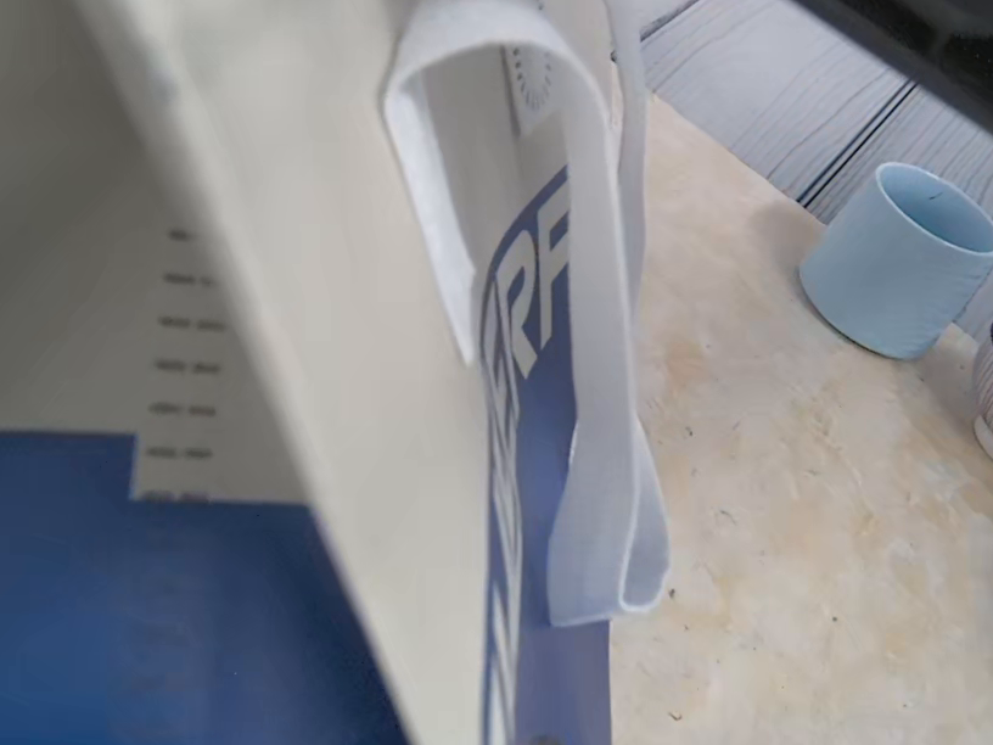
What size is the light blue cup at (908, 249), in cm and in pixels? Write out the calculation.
Physical span ≈ 12.0 cm
Opposite edges: (846, 334), (956, 187)
Span in the image = √((956 − 846)² + (334 − 187)²) = 184 px
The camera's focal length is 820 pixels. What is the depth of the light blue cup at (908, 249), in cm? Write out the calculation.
Depth = focal length × physical span ÷ span in the image = 820 × 12.0 ÷ 184 = 53.5 cm
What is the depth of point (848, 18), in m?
0.070
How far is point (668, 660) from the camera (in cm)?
33.7
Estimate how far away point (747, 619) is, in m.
0.366
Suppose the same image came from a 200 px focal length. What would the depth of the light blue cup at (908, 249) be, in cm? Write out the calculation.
Depth = focal length × physical span ÷ span in the image = 200 × 12.0 ÷ 184 = 13.0 cm
